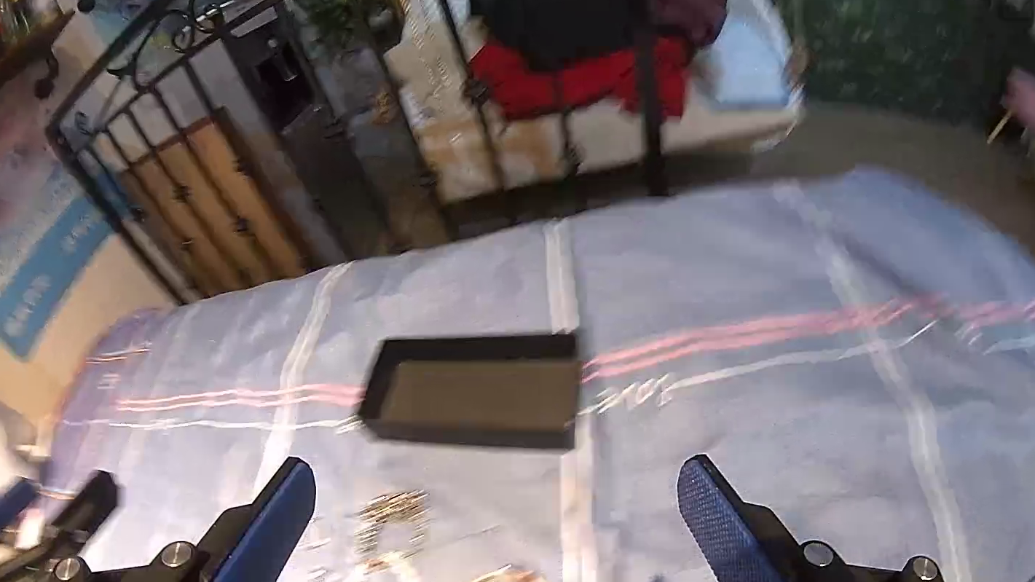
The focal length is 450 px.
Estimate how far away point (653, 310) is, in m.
0.408
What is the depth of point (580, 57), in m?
1.025
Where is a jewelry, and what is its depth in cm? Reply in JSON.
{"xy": [391, 580], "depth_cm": 31.5}
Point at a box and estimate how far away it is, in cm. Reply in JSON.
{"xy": [475, 392], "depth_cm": 41.9}
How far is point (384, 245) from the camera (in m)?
1.512
